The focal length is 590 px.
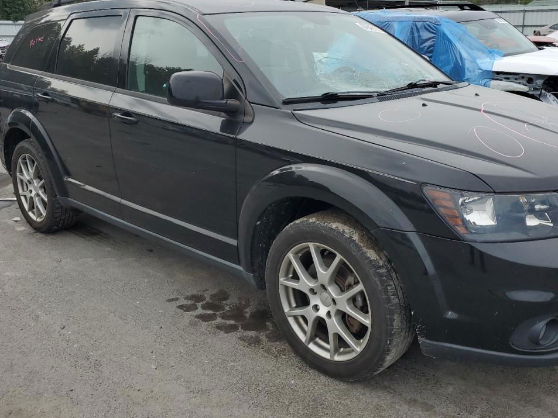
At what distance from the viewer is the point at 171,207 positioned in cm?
352

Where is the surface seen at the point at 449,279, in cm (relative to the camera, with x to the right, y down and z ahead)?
(68, 28, 233)

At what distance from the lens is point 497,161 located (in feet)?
7.87

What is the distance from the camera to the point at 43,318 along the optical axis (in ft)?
11.9

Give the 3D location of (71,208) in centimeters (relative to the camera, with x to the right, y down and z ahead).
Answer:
(-165, -1, 477)

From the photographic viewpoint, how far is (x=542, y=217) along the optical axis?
231 cm

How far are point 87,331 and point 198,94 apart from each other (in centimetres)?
155

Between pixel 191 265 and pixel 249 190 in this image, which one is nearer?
pixel 249 190

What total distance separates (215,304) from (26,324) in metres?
1.11

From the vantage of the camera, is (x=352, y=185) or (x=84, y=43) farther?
(x=84, y=43)

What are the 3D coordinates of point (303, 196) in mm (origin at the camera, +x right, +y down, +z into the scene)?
(112, -60, 2737)

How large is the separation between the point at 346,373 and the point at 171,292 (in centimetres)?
156

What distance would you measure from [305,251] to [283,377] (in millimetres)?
644

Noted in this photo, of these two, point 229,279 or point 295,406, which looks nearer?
point 295,406

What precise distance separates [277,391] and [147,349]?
0.83 meters

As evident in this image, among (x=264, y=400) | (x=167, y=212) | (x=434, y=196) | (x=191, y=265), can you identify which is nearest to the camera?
(x=434, y=196)

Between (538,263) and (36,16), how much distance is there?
441 cm

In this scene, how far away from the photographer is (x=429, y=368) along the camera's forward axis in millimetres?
2982

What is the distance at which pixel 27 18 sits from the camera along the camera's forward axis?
503 centimetres

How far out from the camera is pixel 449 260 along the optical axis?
2.31 meters

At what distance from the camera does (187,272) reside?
4237 mm

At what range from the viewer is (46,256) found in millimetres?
4609

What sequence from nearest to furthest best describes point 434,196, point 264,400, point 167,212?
point 434,196 < point 264,400 < point 167,212
